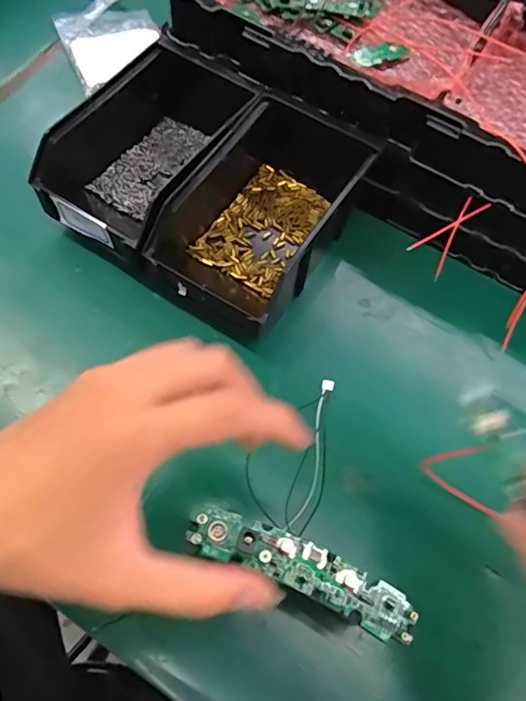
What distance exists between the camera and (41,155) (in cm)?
37.3

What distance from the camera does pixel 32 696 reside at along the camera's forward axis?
45.3 centimetres

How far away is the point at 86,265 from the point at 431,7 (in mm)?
374

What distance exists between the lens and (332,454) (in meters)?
0.363

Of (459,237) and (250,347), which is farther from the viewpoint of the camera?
(459,237)

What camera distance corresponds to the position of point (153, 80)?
42.9 cm

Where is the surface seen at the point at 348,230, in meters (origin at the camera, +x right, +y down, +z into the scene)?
(0.075, -0.105, 0.447)

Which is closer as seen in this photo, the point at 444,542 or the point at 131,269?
the point at 444,542

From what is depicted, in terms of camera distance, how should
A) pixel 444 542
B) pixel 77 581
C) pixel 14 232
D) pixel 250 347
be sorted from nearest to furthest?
1. pixel 77 581
2. pixel 444 542
3. pixel 250 347
4. pixel 14 232

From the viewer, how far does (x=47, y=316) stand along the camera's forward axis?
1.284 feet

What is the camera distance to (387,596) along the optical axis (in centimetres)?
25.0

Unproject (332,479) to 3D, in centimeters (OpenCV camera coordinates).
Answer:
(4.9, 9.1, 35.9)

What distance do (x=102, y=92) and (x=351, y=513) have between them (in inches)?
14.34

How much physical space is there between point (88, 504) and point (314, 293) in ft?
0.873

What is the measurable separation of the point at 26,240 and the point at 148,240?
13.3cm

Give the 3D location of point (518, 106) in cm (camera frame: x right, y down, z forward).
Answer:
(20.8, -19.9, 41.6)

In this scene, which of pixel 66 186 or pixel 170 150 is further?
pixel 170 150

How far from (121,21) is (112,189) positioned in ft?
0.771

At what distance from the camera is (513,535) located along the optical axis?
21.9 centimetres

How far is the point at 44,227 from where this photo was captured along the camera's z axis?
0.427m

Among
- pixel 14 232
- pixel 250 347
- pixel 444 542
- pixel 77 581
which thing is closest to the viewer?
pixel 77 581

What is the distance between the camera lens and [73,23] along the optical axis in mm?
507

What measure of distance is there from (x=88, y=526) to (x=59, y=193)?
306mm
